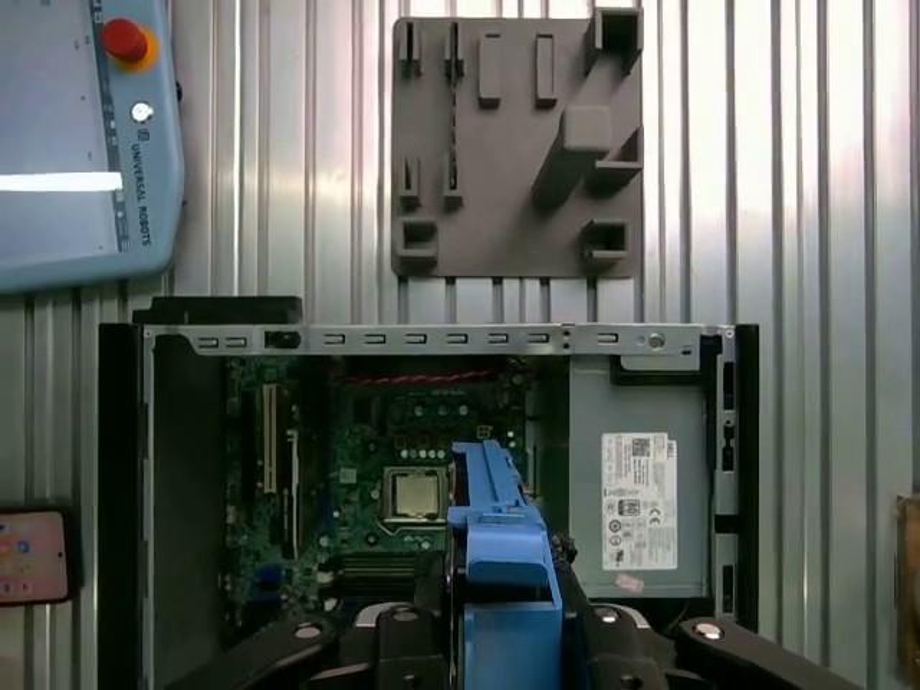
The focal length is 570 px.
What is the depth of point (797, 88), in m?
0.480
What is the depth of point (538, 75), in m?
0.463
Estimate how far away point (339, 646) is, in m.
0.104
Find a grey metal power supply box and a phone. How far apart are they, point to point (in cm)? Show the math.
Grey metal power supply box: at (634, 439), depth ~ 32.1 cm
Phone: at (33, 535), depth ~ 46.2 cm
Gap in the image plane ~ 46.1 cm
Depth gap = 46.2 - 32.1 = 14.1 cm
Total distance = sqrt(gap in the image plane**2 + depth gap**2) = sqrt(46.1**2 + 14.1**2) = 48.2 cm
